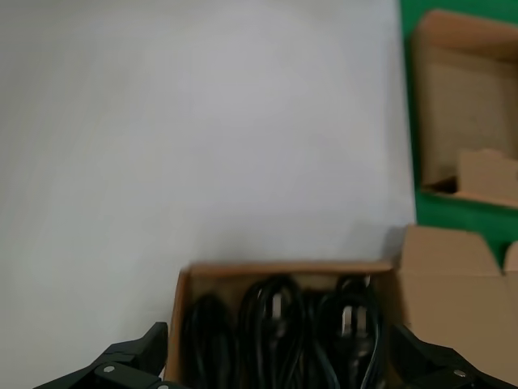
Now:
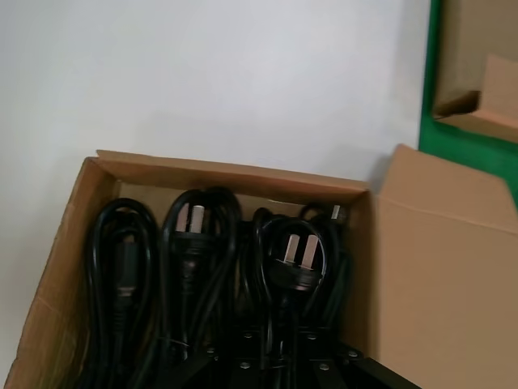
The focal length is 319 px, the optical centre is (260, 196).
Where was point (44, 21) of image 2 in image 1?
[115, 172]
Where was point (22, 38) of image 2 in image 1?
[99, 188]
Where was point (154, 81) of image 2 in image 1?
[208, 211]
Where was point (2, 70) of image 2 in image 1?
[87, 217]
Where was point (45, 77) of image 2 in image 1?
[122, 218]
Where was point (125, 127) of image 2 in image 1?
[191, 252]
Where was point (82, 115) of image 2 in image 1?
[155, 246]
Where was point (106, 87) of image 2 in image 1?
[170, 220]
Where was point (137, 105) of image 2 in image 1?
[198, 233]
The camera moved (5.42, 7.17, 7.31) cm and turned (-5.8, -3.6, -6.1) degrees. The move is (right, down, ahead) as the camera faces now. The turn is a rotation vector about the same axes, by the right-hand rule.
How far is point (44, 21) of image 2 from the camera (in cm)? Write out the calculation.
In image 1: (115, 172)
Lens distortion: small
With the camera's turn undone = (115, 172) rotated by (5.8, 3.6, 6.1) degrees = (142, 126)
Shift in y = 126 - 21 = 105 px
Pixels from centre = 126 - 196 = -70 px
Depth = (focal length * move down - pixels from centre * move ahead) / shift = (319 * 7.17 - (-70) * 7.31) / 105 = (2287.23 - (-511.7)) / 105 = 2798.93 / 105 = 26.7 cm
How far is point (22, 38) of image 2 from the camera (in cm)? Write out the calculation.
In image 1: (99, 188)
Lens distortion: small
With the camera's turn undone = (99, 188) rotated by (5.8, 3.6, 6.1) degrees = (125, 140)
Shift in x = 125 - 22 = 103 px
Pixels from centre = 125 - 260 = -135 px
Depth = (focal length * move right - pixels from centre * move ahead) / shift = (319 * 5.42 - (-135) * 7.31) / 103 = (1728.98 - (-986.85)) / 103 = 2715.83 / 103 = 26.4 cm
